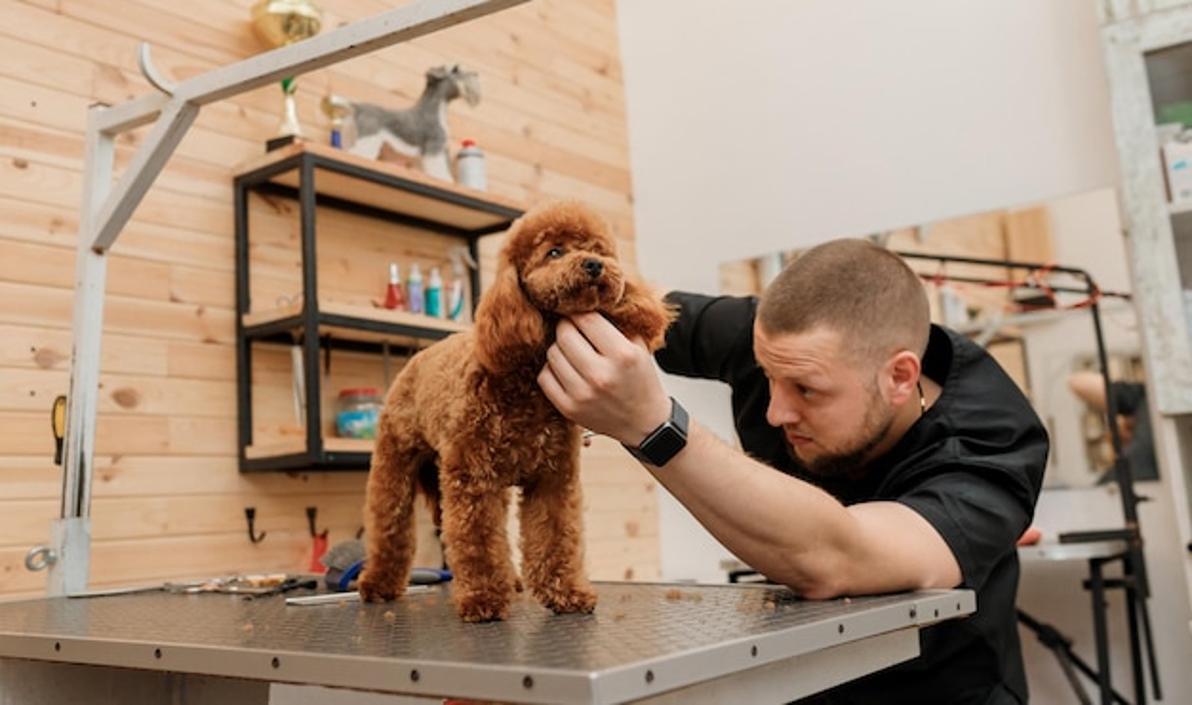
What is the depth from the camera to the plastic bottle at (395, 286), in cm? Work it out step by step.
Edges: (394, 262), (394, 310)
Real size across the view ≈ 12.8 cm
Size in pixels = 310 − 262 = 48 px
Focal length ≈ 1010 px
Depth = focal length × real size ÷ size in pixels = 1010 × 12.8 ÷ 48 = 269.3 cm
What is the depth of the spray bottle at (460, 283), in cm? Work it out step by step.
Edges: (461, 244), (461, 321)
Real size across the view ≈ 22.7 cm
Size in pixels = 321 − 244 = 77 px
Depth = focal length × real size ÷ size in pixels = 1010 × 22.7 ÷ 77 = 297.8 cm
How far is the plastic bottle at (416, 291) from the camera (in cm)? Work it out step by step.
Edges: (415, 262), (415, 313)
Real size across the view ≈ 13.9 cm
Size in pixels = 313 − 262 = 51 px
Depth = focal length × real size ÷ size in pixels = 1010 × 13.9 ÷ 51 = 275.3 cm
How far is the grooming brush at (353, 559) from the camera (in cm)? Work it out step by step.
Edges: (324, 580), (448, 570)
Real size across the view ≈ 19.2 cm
Size in pixels = √((448 − 324)² + (580 − 570)²) = 124 px
Depth = focal length × real size ÷ size in pixels = 1010 × 19.2 ÷ 124 = 156.4 cm
